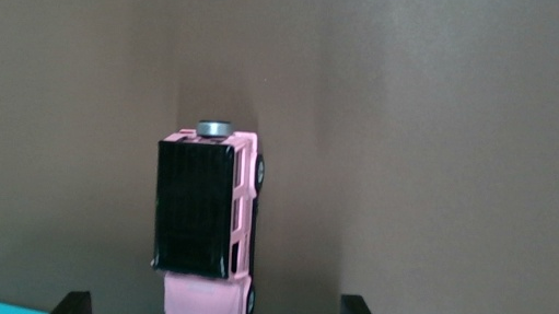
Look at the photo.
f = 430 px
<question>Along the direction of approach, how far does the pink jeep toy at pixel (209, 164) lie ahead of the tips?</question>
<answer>5.1cm</answer>
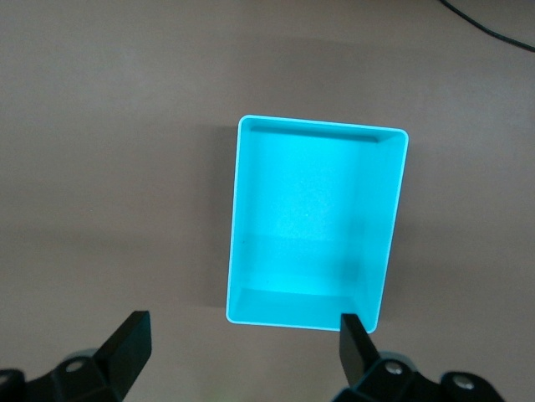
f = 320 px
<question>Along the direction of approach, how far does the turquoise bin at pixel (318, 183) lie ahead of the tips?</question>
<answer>41.3cm</answer>
